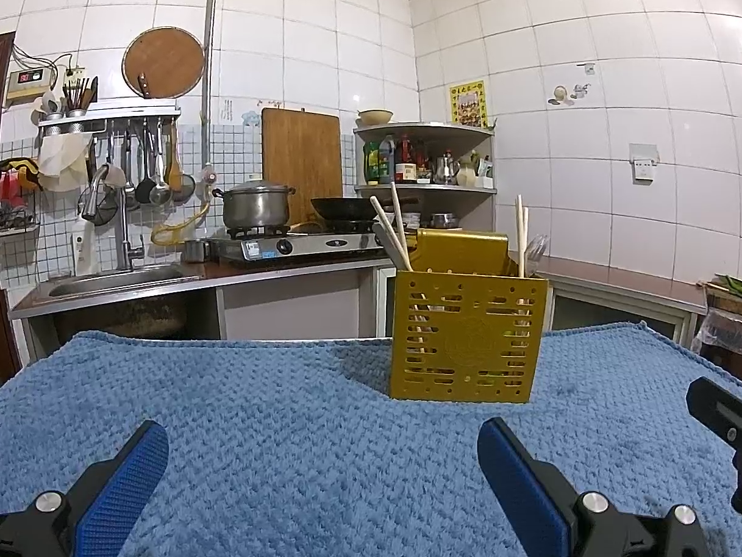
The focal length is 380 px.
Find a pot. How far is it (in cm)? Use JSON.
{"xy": [256, 204], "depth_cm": 125.1}
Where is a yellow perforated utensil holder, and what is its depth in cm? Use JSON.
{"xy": [467, 338], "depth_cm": 33.9}
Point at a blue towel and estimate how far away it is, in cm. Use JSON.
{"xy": [296, 430], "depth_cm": 31.5}
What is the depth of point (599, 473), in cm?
21.9
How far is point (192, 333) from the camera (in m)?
1.18
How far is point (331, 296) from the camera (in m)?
1.35
